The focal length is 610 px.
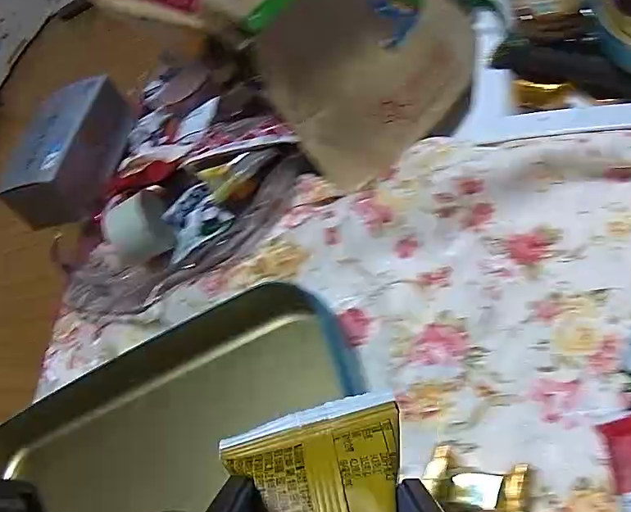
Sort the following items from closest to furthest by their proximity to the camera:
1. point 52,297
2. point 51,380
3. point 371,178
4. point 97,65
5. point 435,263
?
point 435,263, point 371,178, point 51,380, point 52,297, point 97,65

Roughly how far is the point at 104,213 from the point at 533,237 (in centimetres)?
30.3

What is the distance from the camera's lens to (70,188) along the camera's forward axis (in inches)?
18.61

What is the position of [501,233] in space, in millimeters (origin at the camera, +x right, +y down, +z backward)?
(103, -14, -331)

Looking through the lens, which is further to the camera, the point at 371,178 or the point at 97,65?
the point at 97,65

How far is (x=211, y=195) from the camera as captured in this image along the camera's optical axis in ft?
1.33

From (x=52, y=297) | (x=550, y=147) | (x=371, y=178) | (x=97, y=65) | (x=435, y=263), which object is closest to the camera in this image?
(x=550, y=147)

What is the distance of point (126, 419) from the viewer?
0.39m

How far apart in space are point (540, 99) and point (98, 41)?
1.78 m

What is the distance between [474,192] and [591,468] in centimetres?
16.2

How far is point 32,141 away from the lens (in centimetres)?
49.6

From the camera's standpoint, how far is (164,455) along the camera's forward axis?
0.36 m

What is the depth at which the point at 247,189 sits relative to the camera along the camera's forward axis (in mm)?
424

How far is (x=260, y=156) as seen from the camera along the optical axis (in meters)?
0.41

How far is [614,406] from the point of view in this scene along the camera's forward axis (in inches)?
9.92

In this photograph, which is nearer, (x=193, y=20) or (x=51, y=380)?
(x=193, y=20)

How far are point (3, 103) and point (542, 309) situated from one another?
220.7 cm

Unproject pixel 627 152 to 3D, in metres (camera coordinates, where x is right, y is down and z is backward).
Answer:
(0.168, -0.061, -0.300)

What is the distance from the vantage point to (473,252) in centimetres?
33.5

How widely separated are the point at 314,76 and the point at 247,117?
0.10m

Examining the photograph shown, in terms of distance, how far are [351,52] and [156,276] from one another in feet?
0.65

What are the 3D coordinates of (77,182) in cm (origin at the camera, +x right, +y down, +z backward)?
(-19.6, -6.5, -48.0)

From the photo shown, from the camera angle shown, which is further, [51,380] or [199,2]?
[51,380]
